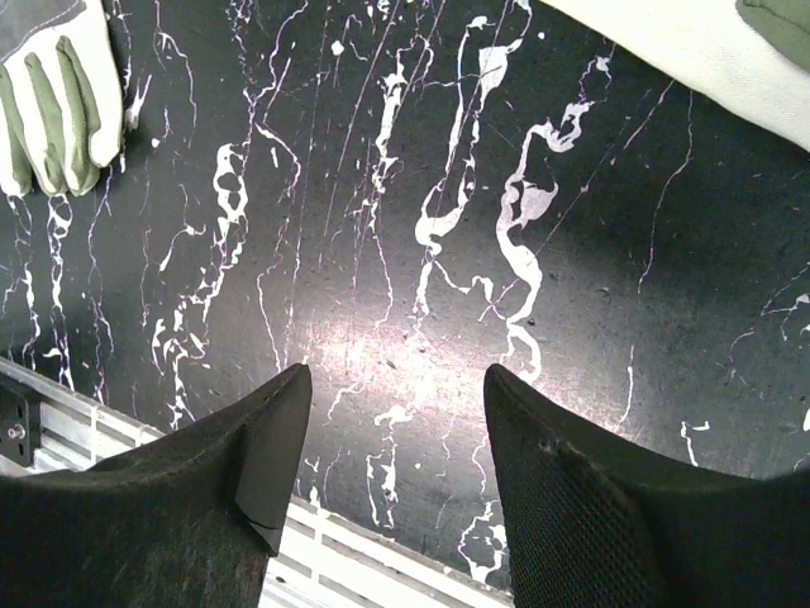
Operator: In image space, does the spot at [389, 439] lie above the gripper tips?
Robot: no
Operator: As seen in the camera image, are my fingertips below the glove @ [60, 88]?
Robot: yes
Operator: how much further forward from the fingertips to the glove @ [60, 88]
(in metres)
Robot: 0.230 m
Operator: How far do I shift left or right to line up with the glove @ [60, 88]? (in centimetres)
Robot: left by 22.0 cm
